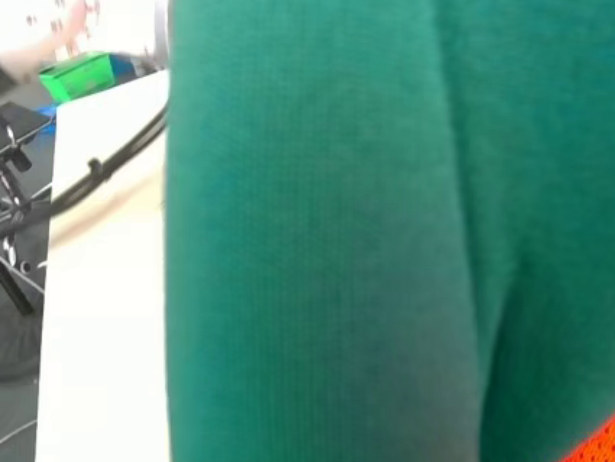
When you look at this photo, can you tell me which of the two, the surface at 319,77 or the surface at 32,48, is positioned farther away from the camera that took it?
Answer: the surface at 32,48
When you look at this photo, can you tell me which of the two, the surface at 361,29 or the surface at 116,420, is positioned farther away from the camera that took it?
Answer: the surface at 116,420
When you look at this photo, can you tell me which of the two, the surface at 62,370 or the surface at 343,158, is positioned farther away from the camera that took it?
Answer: the surface at 62,370
